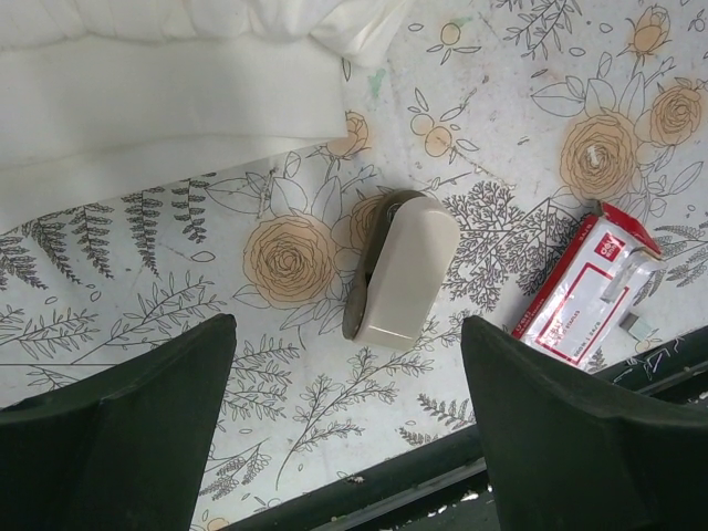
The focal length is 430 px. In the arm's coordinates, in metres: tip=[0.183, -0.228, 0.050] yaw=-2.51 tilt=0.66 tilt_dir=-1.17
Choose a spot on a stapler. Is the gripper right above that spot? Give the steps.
Stapler: pixel (414, 235)
Going straight down, the gripper lands at: (330, 291)
Gap right in the image ≈ 0.024 m
Gap up in the image ≈ 0.031 m
Image right, in the arm's axes = (cos(yaw), sin(yaw)) = (cos(-2.51), sin(-2.51)) = (-0.807, -0.590)
Image up, in the arm's axes = (-sin(yaw), cos(yaw)) = (0.590, -0.807)
Move = gap right × image right + gap up × image up = 0.024 × (-0.807, -0.590) + 0.031 × (0.590, -0.807) = (-0.001, -0.039) m
New position = tip + move = (0.183, -0.228) + (-0.001, -0.039) = (0.182, -0.267) m
Length of the move = √((-0.001)² + (-0.039)²) = 0.039 m
Lined up (within 0.02 m)? 0.039 ≥ 0.02, so no
